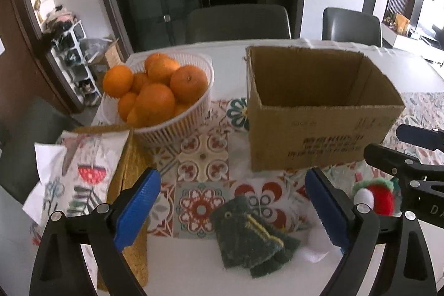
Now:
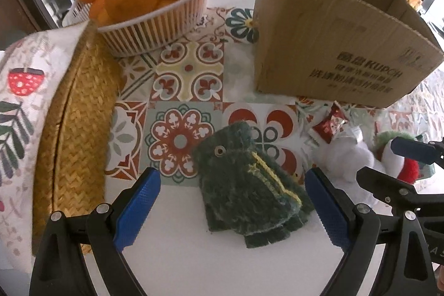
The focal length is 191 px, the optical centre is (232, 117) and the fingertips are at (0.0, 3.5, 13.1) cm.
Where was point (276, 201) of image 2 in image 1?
[264, 243]
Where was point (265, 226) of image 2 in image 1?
[259, 260]
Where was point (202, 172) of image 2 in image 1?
[217, 229]
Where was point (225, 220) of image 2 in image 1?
[234, 258]
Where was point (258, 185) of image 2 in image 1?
[252, 234]
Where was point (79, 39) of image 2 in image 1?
[124, 144]
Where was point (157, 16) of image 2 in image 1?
[175, 122]
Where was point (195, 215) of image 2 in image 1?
[214, 258]
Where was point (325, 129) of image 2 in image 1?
[305, 192]
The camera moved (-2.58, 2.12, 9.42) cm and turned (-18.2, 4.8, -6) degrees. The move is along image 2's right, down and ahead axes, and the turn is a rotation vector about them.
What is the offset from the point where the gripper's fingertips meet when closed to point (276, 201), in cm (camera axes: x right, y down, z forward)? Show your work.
In image 1: (264, 243)
Lens distortion: noticeable, but triangulation still works here
Without the rotation = (264, 243) rotated by (18.2, -4.8, 6) degrees = (236, 170)
Shift in x = 236 - 276 = -40 px
Pixels from centre = 236 - 232 = 4 px
Depth = (focal length · move right - pixels from centre · move ahead) / shift = (191 · (-2.58) - 4 · 9.42) / (-40) = (-492.78 - 37.68) / (-40) = -530.46 / (-40) = 13.3 cm
Right of the camera ≈ 3.3 cm
Down from the camera ≈ 6.4 cm
From the fingertips = (right, down, depth) - fingertips = (3.3, 6.4, 13.3) - (0.0, 3.5, 13.1) = (3.3, 2.9, 0.2) cm
Between the fingers? no
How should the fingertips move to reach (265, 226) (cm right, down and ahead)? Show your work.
In image 1: (259, 260)
Lens distortion: too large to triangulate
Estimated depth ≈ 13.5 cm
Right of the camera ≈ 2.7 cm
Down from the camera ≈ 8.9 cm
From the fingertips = (right, down, depth) - fingertips = (2.7, 8.9, 13.5) - (0.0, 3.5, 13.1) = (2.7, 5.4, 0.4) cm
Between the fingers? no
